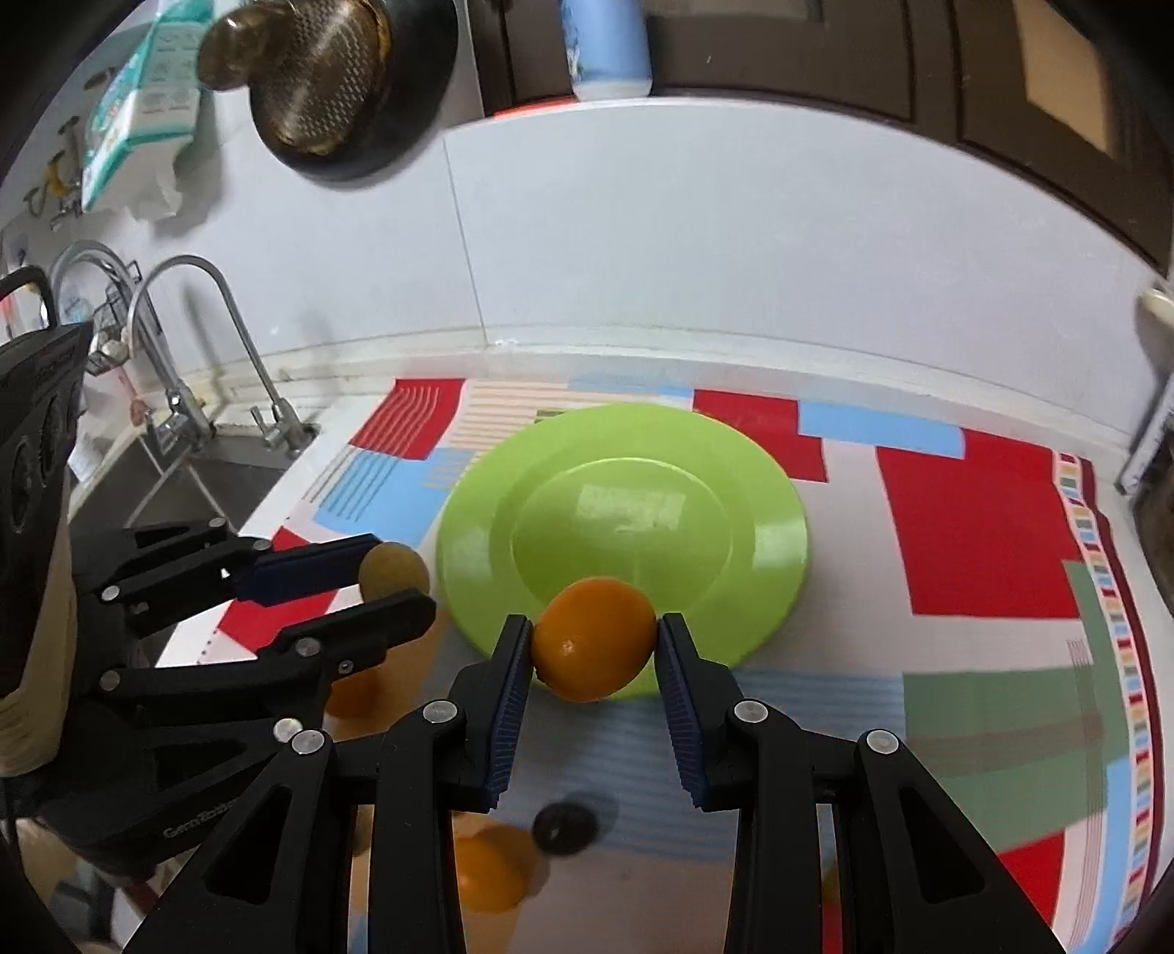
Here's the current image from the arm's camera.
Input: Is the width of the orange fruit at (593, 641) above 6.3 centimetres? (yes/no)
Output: No.
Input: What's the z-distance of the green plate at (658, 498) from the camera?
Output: Approximately 28.5 centimetres.
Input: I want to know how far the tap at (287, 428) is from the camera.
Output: Approximately 39.2 centimetres.
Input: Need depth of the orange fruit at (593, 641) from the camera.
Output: Approximately 10.3 centimetres.
